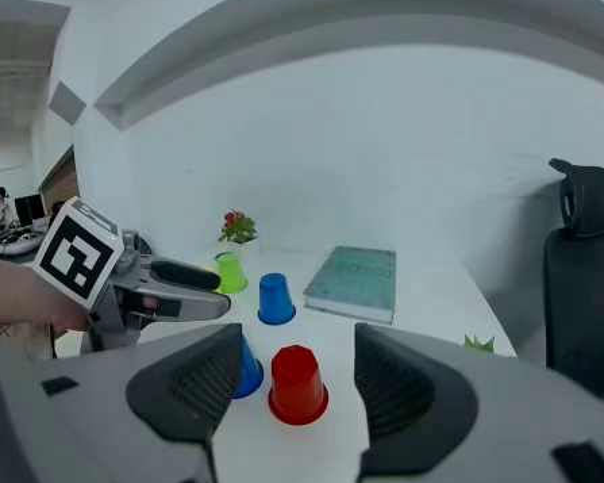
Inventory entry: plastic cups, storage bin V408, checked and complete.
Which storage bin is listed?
The listed storage bin is V408.
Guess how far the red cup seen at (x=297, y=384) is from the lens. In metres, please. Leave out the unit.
0.183
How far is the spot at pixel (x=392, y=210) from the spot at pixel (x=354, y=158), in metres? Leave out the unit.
0.167
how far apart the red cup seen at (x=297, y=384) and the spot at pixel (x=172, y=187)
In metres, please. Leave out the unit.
0.887
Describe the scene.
A white table against a white wall holds several upturned plastic cups, a teal book and a small potted plant with red flowers. The jaws of a gripper fill the foreground, and a second gripper held by a hand, with a black-and-white marker on it, reaches in from the left. A black chair is partly visible on the right.
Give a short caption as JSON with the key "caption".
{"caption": "Two grippers reaching over colourful cups on a white table"}
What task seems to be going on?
Picking up or arranging plastic cups
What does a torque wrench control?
How tightly a fastener is turned
